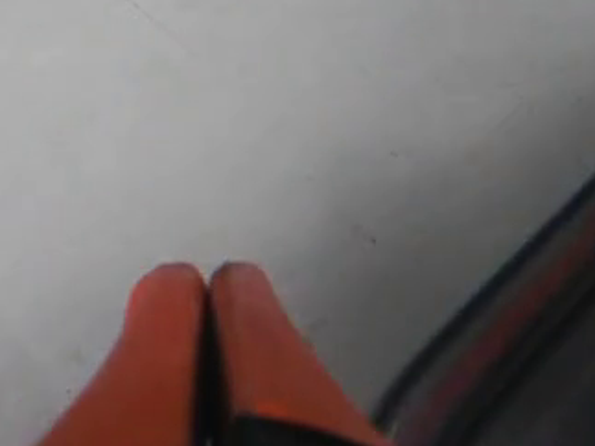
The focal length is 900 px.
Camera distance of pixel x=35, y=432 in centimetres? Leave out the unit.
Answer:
17.3
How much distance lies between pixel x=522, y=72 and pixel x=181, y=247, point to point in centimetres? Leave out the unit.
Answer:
10.1
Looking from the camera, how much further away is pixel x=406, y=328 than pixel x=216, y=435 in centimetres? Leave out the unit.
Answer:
9.6
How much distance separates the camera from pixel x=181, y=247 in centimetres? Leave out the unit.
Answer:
19.4
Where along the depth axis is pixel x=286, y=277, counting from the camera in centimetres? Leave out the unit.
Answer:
19.9
